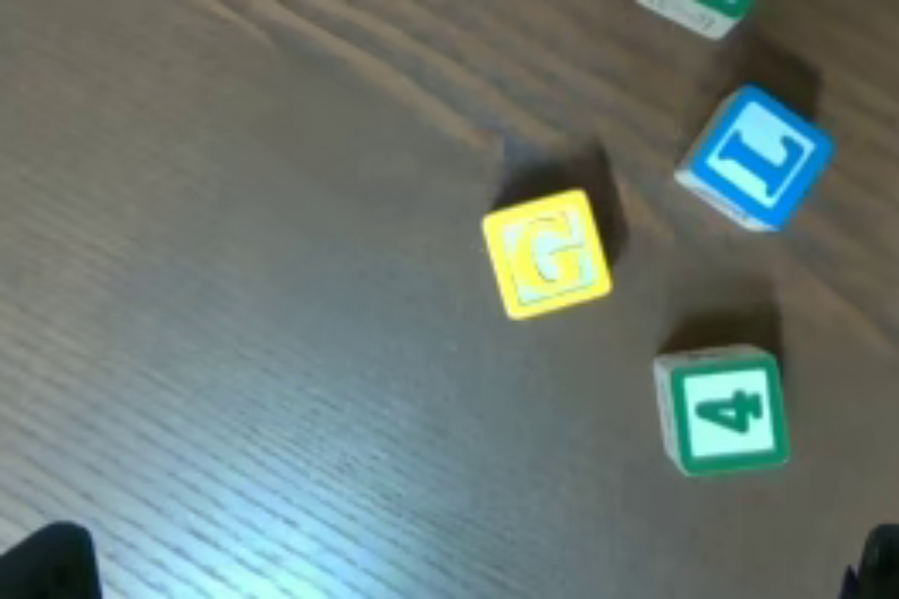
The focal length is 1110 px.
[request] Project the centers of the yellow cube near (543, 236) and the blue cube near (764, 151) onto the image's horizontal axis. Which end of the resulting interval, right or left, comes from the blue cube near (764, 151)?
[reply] Right.
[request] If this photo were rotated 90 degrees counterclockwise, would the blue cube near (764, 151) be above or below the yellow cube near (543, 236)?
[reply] Above.
